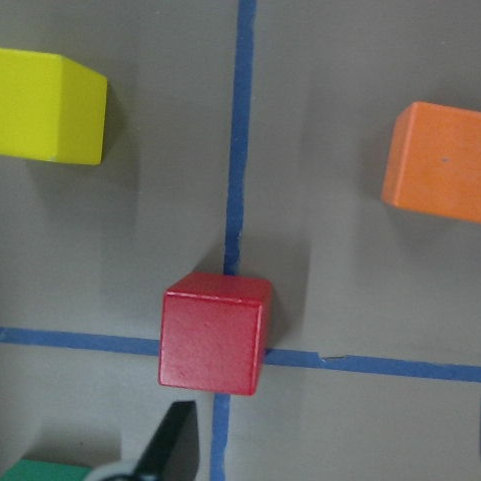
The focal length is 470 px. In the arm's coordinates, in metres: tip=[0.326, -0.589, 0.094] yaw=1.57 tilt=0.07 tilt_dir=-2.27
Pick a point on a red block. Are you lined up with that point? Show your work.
Red block: at (215, 315)
Where the gripper would land: (333, 328)
Offset right in the image: about -0.055 m
Offset up in the image: about 0.020 m
Image right, in the arm's axes = (cos(yaw), sin(yaw)) = (cos(1.57), sin(1.57)) = (0.001, 1.000)
Image up, in the arm's axes = (-sin(yaw), cos(yaw)) = (-1.000, 0.001)
Move = offset right * image right + offset up * image up = -0.055 * (0.001, 1.000) + 0.020 * (-1.000, 0.001) = (-0.020, -0.055) m
New position = tip + move = (0.326, -0.589) + (-0.020, -0.055) = (0.306, -0.644) m
Distance to move = sqrt((-0.020)^2 + (-0.055)^2) = 0.059 m
Lined up (within 0.02 m)? 0.059 >= 0.02, so no
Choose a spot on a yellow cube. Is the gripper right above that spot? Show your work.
Yellow cube: at (42, 102)
Where the gripper would land: (333, 328)
Offset right in the image: about -0.129 m
Offset up in the image: about 0.119 m
Image right, in the arm's axes = (cos(yaw), sin(yaw)) = (cos(1.57), sin(1.57)) = (0.001, 1.000)
Image up, in the arm's axes = (-sin(yaw), cos(yaw)) = (-1.000, 0.001)
Move = offset right * image right + offset up * image up = -0.129 * (0.001, 1.000) + 0.119 * (-1.000, 0.001) = (-0.119, -0.129) m
New position = tip + move = (0.326, -0.589) + (-0.119, -0.129) = (0.207, -0.718) m
Distance to move = sqrt((-0.119)^2 + (-0.129)^2) = 0.176 m
Lined up (within 0.02 m)? 0.176 >= 0.02, so no
